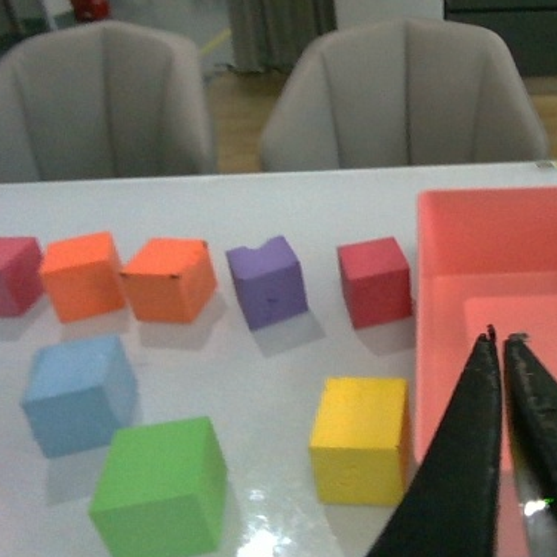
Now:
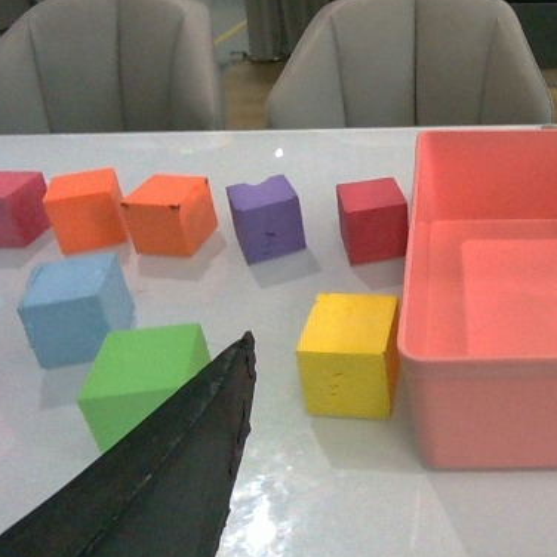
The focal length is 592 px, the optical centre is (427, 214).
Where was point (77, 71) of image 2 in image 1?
[65, 111]
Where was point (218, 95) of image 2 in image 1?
[209, 134]
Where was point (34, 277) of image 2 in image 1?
[36, 366]
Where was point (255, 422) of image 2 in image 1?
[267, 513]
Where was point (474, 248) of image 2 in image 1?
[478, 307]
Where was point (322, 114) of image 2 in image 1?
[315, 153]
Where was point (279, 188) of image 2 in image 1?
[279, 252]
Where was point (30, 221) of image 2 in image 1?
[25, 288]
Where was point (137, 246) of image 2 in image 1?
[136, 313]
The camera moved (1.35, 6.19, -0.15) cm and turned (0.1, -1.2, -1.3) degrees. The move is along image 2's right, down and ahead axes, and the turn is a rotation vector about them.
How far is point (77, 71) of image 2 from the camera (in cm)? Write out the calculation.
Match in image 1: (65, 111)
Lens distortion: small
With the camera's turn undone = (65, 111) rotated by (-0.1, 1.2, 1.3) degrees = (84, 105)
Shift in y = 105 - 71 = 34 px
Pixels from centre = 105 - 214 = -109 px
Depth = (focal length * move down - pixels from centre * move ahead) / shift = (592 * 6.19 - (-109) * (-0.15)) / 34 = (3664.48 - 16.35) / 34 = 3648.13 / 34 = 107.3 cm
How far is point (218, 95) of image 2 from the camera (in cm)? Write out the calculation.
Match in image 1: (209, 134)
Lens distortion: small
With the camera's turn undone = (209, 134) rotated by (-0.1, 1.2, 1.3) degrees = (225, 131)
Shift in y = 131 - 95 = 36 px
Pixels from centre = 131 - 214 = -83 px
Depth = (focal length * move down - pixels from centre * move ahead) / shift = (592 * 6.19 - (-83) * (-0.15)) / 36 = (3664.48 - 12.45) / 36 = 3652.03 / 36 = 101.4 cm
